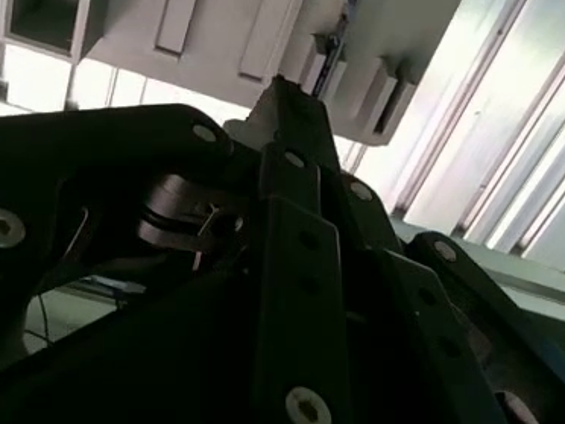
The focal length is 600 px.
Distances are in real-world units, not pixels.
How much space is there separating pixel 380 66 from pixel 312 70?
0.039 meters

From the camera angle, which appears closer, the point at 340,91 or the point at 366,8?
the point at 366,8

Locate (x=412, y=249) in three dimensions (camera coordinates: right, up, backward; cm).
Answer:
(2.6, -0.8, -12.6)

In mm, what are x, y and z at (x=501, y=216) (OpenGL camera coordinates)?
(129, -2, -362)

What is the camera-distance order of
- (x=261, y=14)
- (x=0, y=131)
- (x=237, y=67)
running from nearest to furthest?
(x=0, y=131) → (x=261, y=14) → (x=237, y=67)

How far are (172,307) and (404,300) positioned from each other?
36 mm

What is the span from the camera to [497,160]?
340 mm

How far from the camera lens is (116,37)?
0.960ft

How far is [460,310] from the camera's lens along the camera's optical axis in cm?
11.7

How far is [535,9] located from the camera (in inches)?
11.44

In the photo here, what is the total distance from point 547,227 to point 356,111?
0.466ft

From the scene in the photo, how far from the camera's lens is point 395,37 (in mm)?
292

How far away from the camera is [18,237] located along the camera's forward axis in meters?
0.073

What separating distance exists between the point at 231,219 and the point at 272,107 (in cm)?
4.0

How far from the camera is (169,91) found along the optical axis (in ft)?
1.039

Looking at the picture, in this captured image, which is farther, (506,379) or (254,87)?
(254,87)

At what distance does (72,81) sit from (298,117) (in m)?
0.214

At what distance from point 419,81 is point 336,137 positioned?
5.4 cm

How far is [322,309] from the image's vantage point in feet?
0.273

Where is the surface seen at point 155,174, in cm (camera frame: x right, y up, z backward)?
(-2.2, 0.7, -10.4)

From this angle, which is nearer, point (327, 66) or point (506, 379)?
point (506, 379)

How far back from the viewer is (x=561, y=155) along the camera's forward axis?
0.338m

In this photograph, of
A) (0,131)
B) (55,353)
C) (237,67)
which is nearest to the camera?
(55,353)
